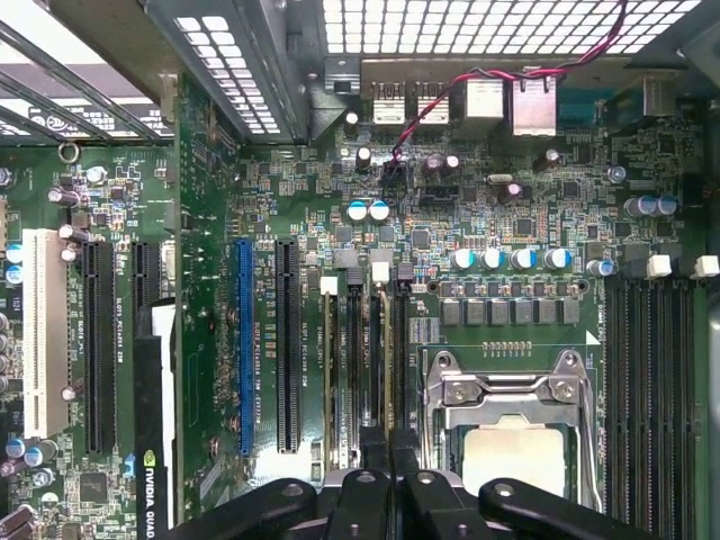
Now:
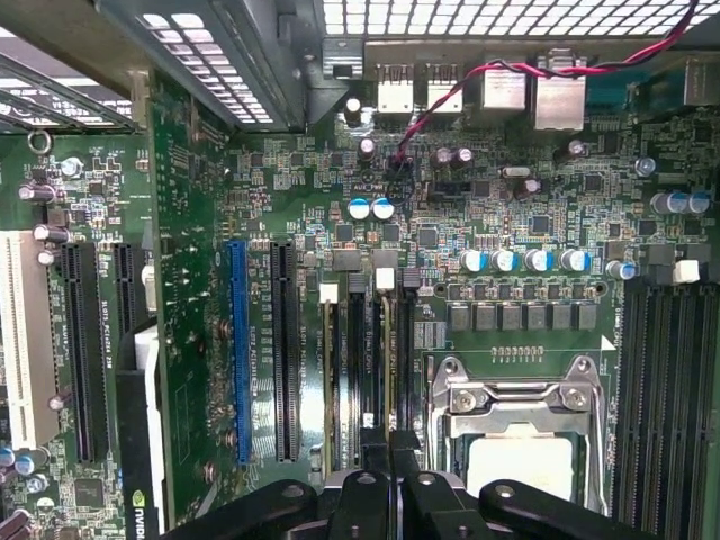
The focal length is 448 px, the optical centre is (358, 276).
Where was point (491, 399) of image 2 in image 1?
[483, 392]
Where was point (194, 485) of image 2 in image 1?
[201, 453]
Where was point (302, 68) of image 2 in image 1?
[306, 85]
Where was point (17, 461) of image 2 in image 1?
[26, 453]
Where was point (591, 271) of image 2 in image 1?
[572, 270]
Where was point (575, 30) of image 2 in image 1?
[543, 49]
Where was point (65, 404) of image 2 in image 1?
[77, 395]
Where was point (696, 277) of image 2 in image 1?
[669, 270]
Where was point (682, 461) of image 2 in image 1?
[671, 454]
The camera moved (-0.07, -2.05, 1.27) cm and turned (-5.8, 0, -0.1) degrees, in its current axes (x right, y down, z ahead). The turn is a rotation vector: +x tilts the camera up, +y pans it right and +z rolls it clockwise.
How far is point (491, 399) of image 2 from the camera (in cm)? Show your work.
Match in image 1: (483, 392)
Lens distortion: small
With the camera's turn undone = (483, 392) rotated by (5.8, 0, 0.1) degrees = (480, 345)
Parallax in y = 345 - 399 = -54 px
Pixels from centre = 345 - 276 = 69 px
Depth = (focal length * move down - pixels from centre * move ahead) / parallax = (448 * (-2.05) - 69 * 1.27) / (-54) = (-918.4 - 87.63) / (-54) = -1006.03 / (-54) = 18.6 cm
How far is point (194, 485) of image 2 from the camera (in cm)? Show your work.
Match in image 1: (201, 453)
Lens distortion: small
With the camera's turn undone = (201, 453) rotated by (5.8, 0, 0.1) degrees = (206, 402)
Parallax in y = 402 - 485 = -83 px
Pixels from centre = 402 - 276 = 126 px
Depth = (focal length * move down - pixels from centre * move ahead) / parallax = (448 * (-2.05) - 126 * 1.27) / (-83) = (-918.4 - 160.02) / (-83) = -1078.42 / (-83) = 13.0 cm
